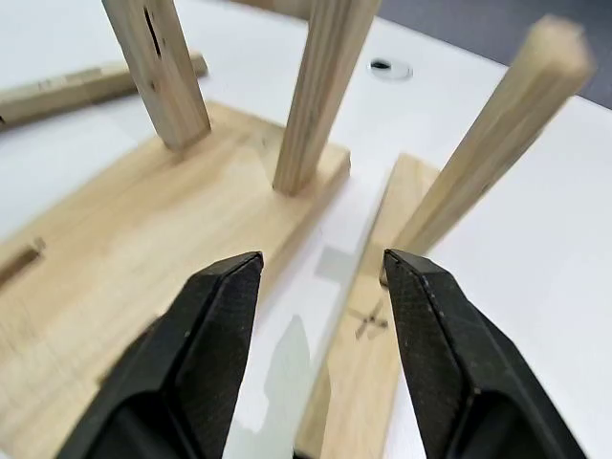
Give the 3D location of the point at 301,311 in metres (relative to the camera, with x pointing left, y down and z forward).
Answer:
(0.009, 0.041, 0.175)

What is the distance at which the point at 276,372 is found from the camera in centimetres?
15.3

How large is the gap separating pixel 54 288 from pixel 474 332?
7.37 inches

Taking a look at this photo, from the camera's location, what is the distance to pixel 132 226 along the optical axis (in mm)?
172

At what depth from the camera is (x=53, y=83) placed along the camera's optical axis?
10.42 inches

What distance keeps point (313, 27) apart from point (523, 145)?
0.299 feet

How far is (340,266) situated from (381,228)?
3.9 centimetres

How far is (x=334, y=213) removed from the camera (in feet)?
0.740

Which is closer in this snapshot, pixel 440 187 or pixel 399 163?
pixel 440 187

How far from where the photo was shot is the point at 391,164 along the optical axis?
26.0 cm

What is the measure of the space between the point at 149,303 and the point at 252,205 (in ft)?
0.269

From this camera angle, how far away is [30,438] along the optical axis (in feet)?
0.366

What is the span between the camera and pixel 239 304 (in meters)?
0.080

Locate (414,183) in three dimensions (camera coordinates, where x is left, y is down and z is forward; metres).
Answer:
(-0.077, -0.048, 0.229)

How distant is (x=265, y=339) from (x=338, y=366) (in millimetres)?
45

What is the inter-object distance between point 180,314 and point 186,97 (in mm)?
188

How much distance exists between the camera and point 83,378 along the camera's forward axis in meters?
0.125

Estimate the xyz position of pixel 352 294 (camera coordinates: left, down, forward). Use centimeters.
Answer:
(-2.1, 3.0, 17.1)

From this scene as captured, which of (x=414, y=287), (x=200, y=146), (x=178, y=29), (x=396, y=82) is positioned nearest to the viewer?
(x=414, y=287)

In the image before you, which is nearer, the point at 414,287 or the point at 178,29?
the point at 414,287

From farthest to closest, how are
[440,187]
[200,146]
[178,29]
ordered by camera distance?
[200,146] > [178,29] > [440,187]

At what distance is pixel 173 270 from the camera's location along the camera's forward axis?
15.7cm

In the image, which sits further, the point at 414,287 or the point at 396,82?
the point at 396,82
